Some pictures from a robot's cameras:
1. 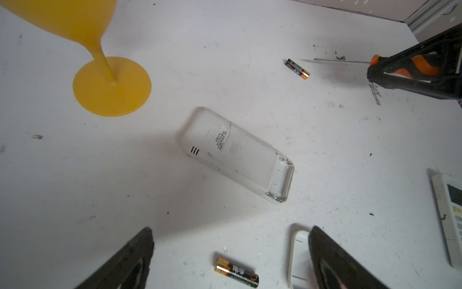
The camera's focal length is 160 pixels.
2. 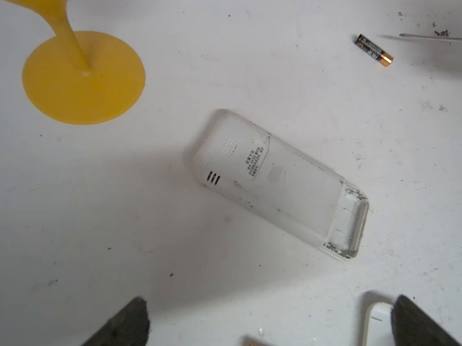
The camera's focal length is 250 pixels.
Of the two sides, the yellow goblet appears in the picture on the left.
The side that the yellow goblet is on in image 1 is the left.
